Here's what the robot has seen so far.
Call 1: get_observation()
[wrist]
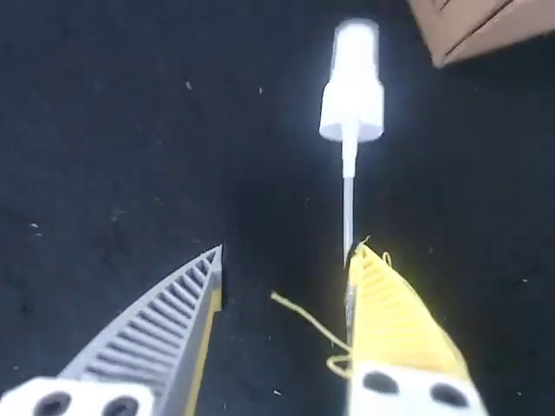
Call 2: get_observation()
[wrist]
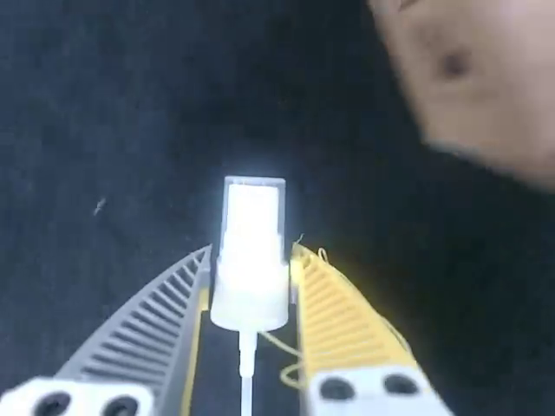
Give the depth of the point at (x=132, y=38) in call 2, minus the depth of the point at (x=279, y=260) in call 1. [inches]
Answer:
-2.1 inches
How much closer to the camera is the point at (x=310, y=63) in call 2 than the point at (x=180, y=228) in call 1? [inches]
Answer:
2.0 inches
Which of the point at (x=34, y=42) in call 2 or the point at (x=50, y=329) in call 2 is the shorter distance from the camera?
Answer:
the point at (x=34, y=42) in call 2
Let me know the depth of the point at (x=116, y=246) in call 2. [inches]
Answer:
5.0 inches
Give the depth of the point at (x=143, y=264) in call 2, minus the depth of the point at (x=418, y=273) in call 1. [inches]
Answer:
-1.4 inches
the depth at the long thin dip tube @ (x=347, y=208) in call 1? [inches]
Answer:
6.5 inches
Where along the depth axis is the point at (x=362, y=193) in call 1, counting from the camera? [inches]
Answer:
6.6 inches
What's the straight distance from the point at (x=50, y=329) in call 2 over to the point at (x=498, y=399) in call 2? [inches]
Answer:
6.4 inches
